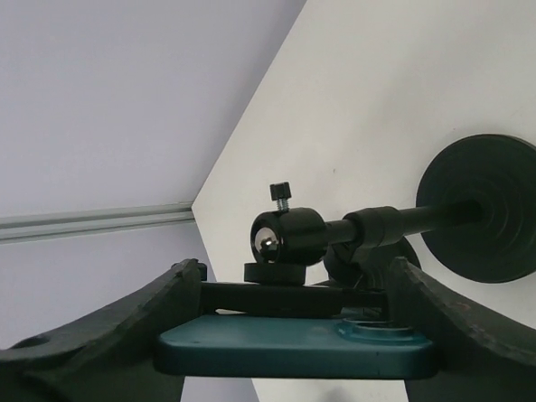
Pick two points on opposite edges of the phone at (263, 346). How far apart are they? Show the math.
Actual size ≈ 6.3 cm
Edges: (158, 344), (435, 350)
Size in pixels = sqrt((435 - 158)^2 + (350 - 344)^2) = 277 px
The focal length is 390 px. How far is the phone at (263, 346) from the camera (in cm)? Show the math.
Distance from the camera = focal length * actual size / size in pixels = 390 * 6.3 / 277 = 8.9 cm
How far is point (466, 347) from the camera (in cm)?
8.4
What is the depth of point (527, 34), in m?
0.27
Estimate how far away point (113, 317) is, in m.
0.09
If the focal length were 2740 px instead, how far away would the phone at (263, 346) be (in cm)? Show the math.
Distance from the camera = focal length * actual size / size in pixels = 2740 * 6.3 / 277 = 62.3 cm
